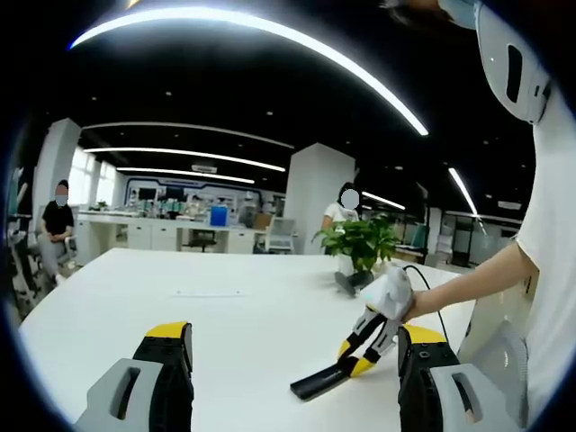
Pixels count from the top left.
Operator: How far is the surface at [344, 86] from where the picture was taken? No need to be exact.
Robot: 1604 mm
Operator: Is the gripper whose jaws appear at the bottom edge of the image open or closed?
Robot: It is open.
Operator: Which one is deeper in the image, the surface at [276, 292] or the surface at [364, 249]?
Robot: the surface at [364, 249]
Operator: Where along the depth axis is the potted plant at [363, 242], counting from the camera? No need to be exact.
Robot: 745 mm
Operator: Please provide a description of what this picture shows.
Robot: The picture shows a wide-angle view of a large white table in an office or laboratory space, with a person at the right holding a device with yellow-and-black jaws over the table, a green potted plant nearby, and other people in the background.
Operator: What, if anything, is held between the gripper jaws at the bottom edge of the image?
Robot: Nothing is held between those gripper jaws.
Operator: Is the surface at [280, 165] at less than 11000 mm from the camera? (yes/no)
Robot: yes
